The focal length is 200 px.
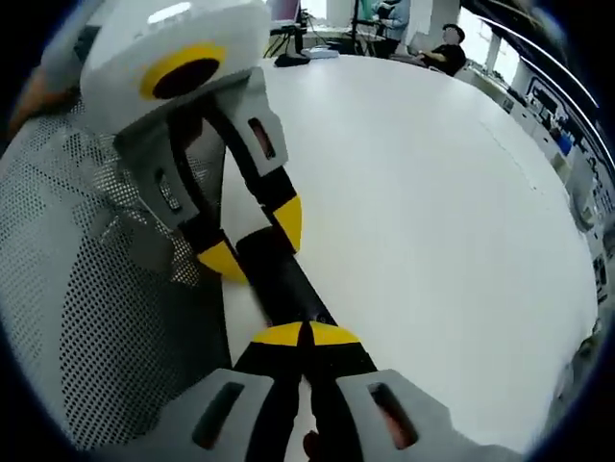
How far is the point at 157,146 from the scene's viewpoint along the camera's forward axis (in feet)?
0.255

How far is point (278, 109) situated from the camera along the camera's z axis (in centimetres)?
28.5

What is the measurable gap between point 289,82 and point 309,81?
0.044 m

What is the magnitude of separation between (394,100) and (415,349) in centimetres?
41.2

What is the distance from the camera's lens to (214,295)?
0.147 meters

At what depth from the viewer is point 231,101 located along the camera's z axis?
0.086 meters

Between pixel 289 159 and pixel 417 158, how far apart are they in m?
0.166

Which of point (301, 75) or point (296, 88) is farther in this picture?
point (301, 75)

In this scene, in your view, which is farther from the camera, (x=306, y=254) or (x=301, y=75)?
(x=301, y=75)

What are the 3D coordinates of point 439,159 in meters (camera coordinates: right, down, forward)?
(0.188, -0.101, 0.228)

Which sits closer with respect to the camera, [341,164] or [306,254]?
[306,254]

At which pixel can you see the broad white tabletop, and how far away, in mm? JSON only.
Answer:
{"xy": [432, 221], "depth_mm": 179}

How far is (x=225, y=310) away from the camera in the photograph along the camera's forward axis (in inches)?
5.63

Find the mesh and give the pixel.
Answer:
[105, 318]

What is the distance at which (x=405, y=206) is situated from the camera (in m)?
0.189

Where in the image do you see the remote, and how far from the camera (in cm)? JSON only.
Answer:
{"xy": [280, 286], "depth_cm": 13.9}

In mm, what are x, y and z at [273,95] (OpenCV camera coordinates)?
(-61, -252, 315)

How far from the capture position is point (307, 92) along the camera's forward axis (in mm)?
319

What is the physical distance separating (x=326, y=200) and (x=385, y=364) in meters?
0.153

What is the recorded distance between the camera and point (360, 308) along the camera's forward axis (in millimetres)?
144
